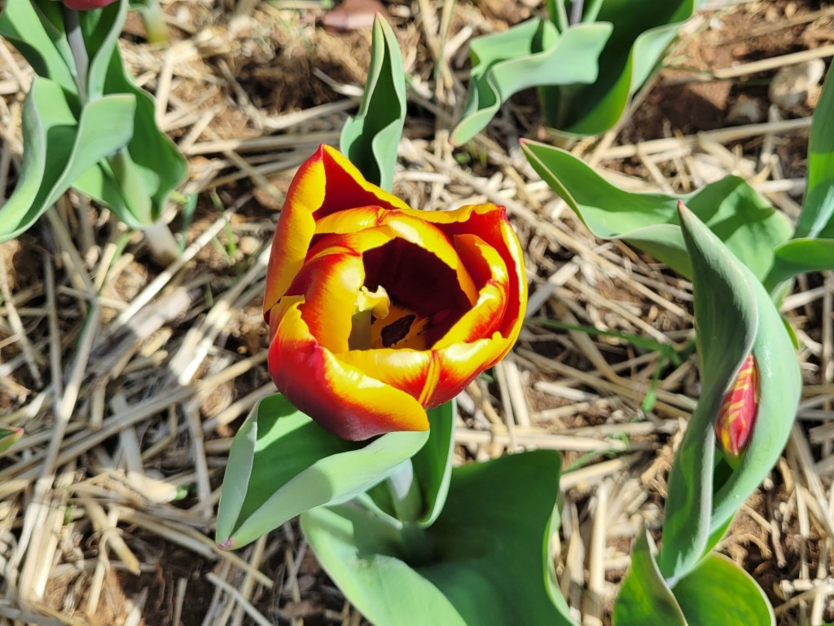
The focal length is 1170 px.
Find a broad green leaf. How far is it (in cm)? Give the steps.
Location: (717, 375)
Endpoints: (682, 575), (722, 244)
Size in pixels = √((722 − 682)² + (575 − 244)²) = 333 px
Actual size ≈ 8.2 cm
Depth = focal length × actual size ÷ size in pixels = 1170 × 8.2 ÷ 333 = 28.8 cm
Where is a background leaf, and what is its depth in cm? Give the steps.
Location: (662, 213)
Endpoints: (527, 158), (785, 240)
Size in pixels = √((785 − 527)² + (240 − 158)²) = 271 px
Actual size ≈ 8.3 cm
Depth = focal length × actual size ÷ size in pixels = 1170 × 8.3 ÷ 271 = 35.8 cm
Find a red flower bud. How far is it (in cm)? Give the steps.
Location: (739, 412)
Endpoints: (727, 460), (752, 354)
Size in pixels = √((752 − 727)² + (460 − 354)²) = 109 px
Actual size ≈ 2.7 cm
Depth = focal length × actual size ÷ size in pixels = 1170 × 2.7 ÷ 109 = 29.0 cm
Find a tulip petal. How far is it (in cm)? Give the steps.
Location: (312, 205)
Endpoints: (264, 310), (352, 164)
Size in pixels = √((352 − 264)² + (310 − 164)²) = 170 px
Actual size ≈ 3.9 cm
Depth = focal length × actual size ÷ size in pixels = 1170 × 3.9 ÷ 170 = 26.8 cm
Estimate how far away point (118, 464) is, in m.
0.414
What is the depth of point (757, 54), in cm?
51.8
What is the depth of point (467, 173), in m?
0.486
